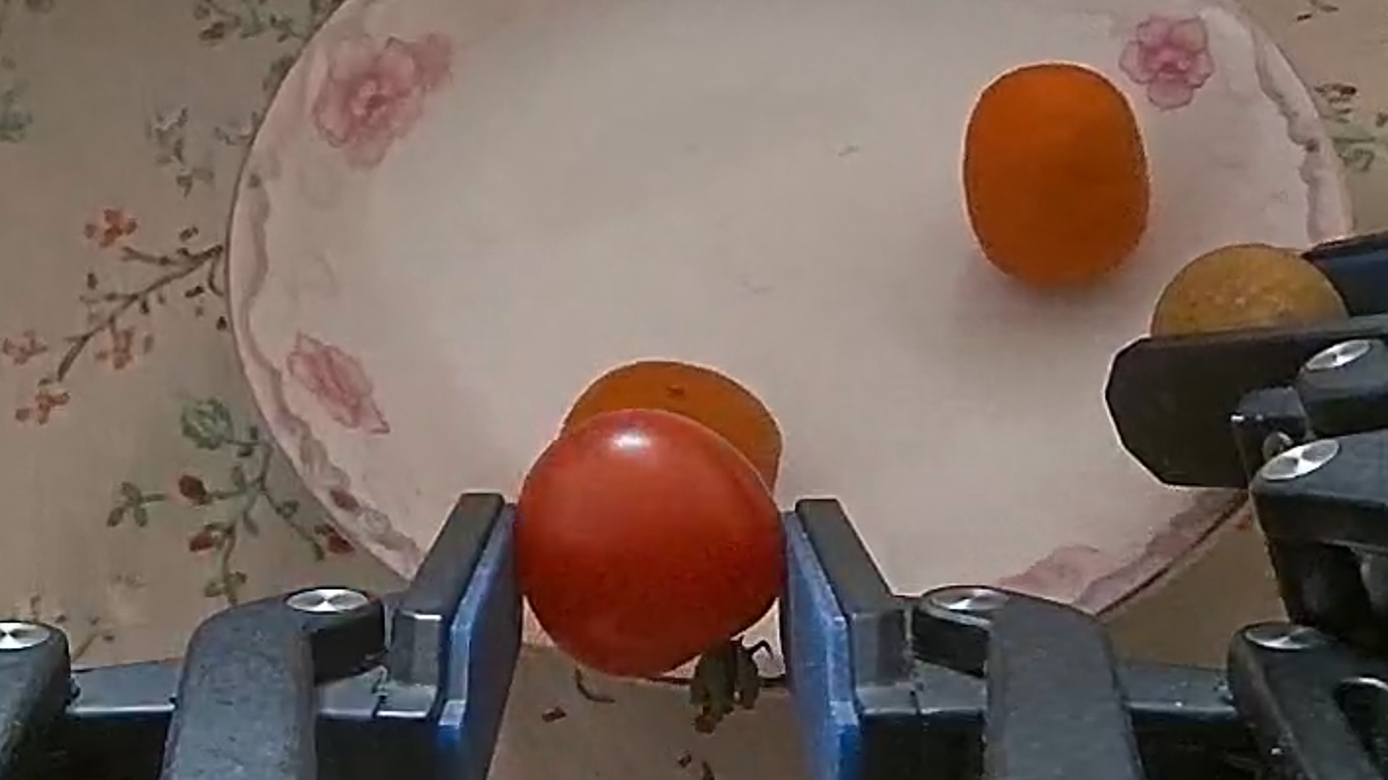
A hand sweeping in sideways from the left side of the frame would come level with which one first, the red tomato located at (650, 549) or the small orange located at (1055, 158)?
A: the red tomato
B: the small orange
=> A
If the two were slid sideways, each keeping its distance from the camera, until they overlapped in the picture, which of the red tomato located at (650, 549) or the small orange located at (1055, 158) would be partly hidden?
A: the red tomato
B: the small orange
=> B
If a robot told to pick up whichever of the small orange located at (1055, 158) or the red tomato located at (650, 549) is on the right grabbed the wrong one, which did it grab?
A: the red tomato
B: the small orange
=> A
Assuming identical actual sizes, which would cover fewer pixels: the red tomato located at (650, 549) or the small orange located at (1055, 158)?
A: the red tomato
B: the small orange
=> B
